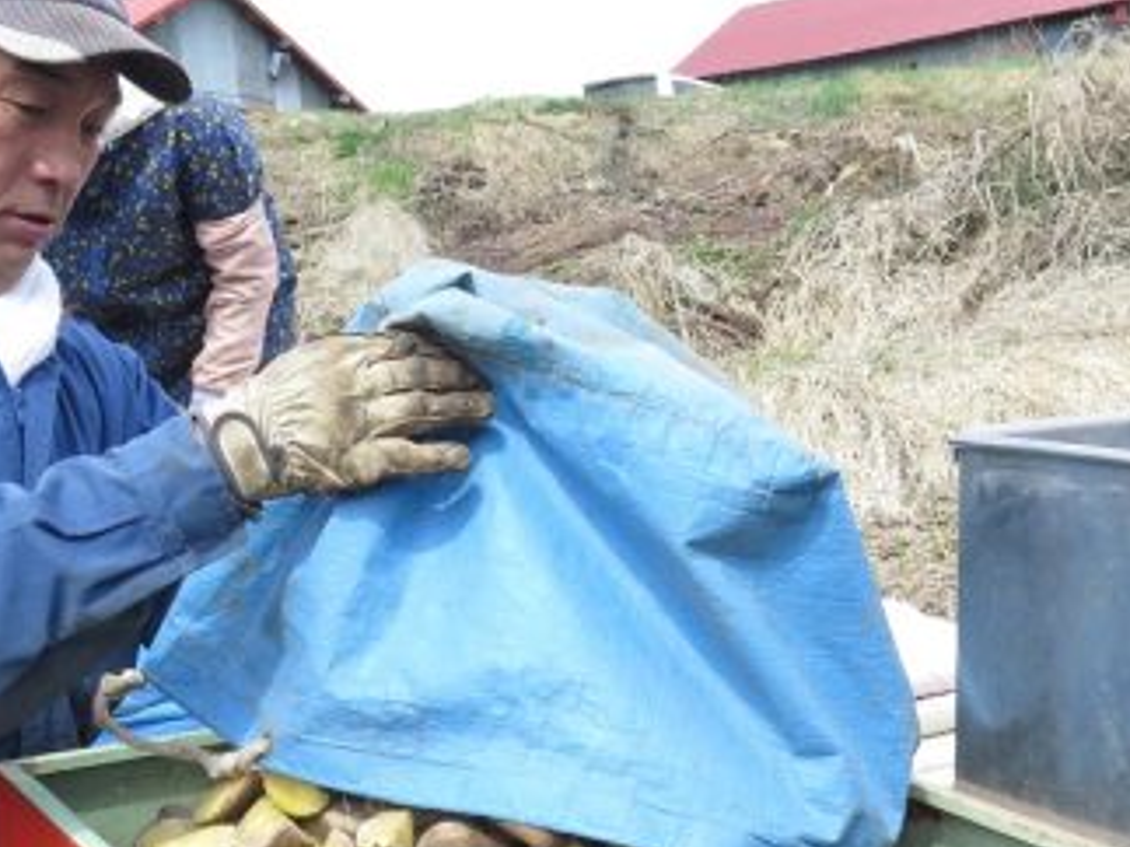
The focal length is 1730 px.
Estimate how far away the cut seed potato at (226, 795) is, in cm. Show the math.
Edges: (250, 771), (206, 824)
Physical span ≈ 6.1 cm
Span in the image = √((250 − 206)² + (824 − 771)²) = 69 px
Depth = focal length × physical span / span in the image = 1730 × 6.1 / 69 = 152.9 cm
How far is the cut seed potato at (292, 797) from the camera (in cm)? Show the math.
Edges: (260, 782), (330, 804)
Physical span ≈ 6.4 cm
Span in the image = √((330 − 260)² + (804 − 782)²) = 73 px
Depth = focal length × physical span / span in the image = 1730 × 6.4 / 73 = 151.7 cm
